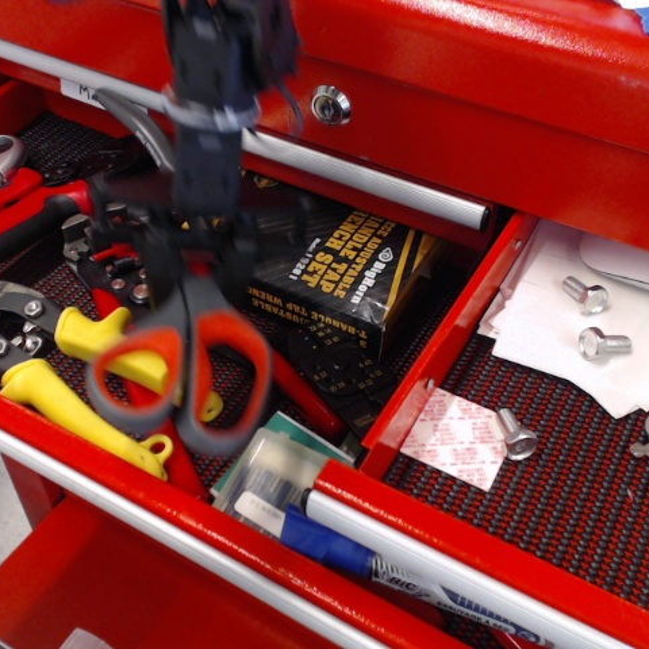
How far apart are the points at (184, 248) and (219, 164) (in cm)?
4.9
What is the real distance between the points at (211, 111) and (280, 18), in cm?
4.5
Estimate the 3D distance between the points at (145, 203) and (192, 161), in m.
0.030
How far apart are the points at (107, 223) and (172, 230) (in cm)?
2.9
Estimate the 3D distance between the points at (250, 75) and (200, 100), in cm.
2.2
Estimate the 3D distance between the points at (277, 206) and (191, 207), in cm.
3.9
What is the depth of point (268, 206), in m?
0.368
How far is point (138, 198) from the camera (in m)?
0.356
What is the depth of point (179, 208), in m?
0.356
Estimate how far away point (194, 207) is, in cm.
35.7
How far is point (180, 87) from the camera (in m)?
0.329
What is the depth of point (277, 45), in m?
0.325
